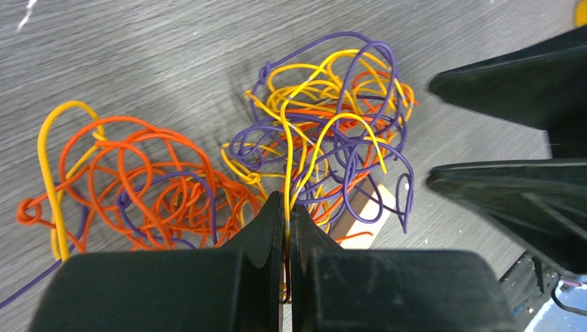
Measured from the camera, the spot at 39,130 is 4.8 inches away.
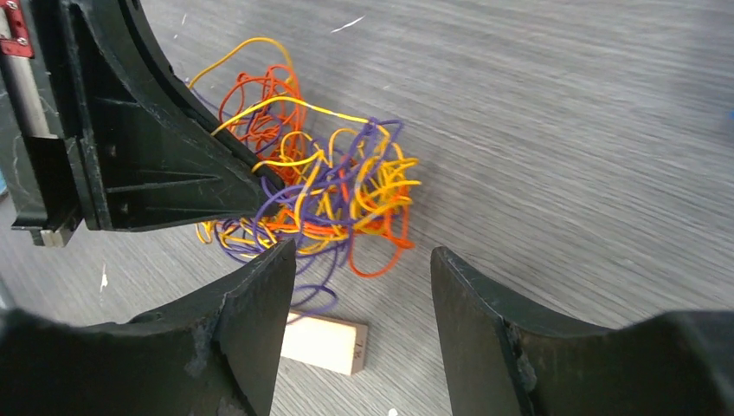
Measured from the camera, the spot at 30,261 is 15.1 inches away.
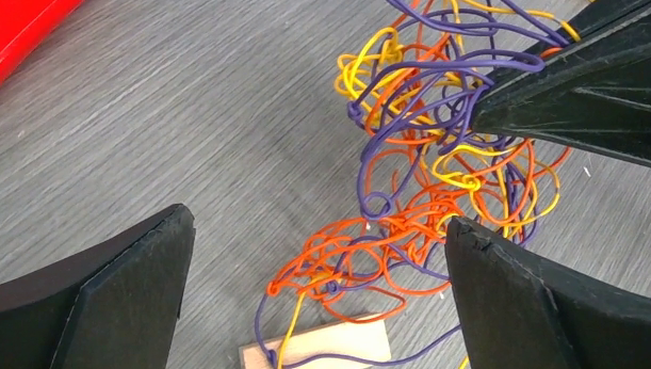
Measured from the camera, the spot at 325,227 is 10.3 inches away.
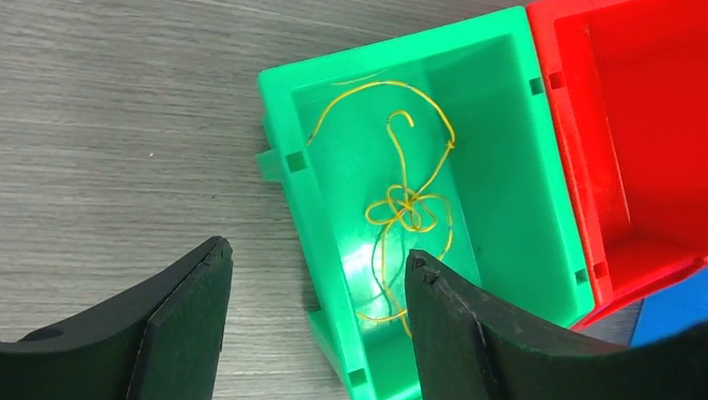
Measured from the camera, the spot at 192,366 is 4.0 inches away.
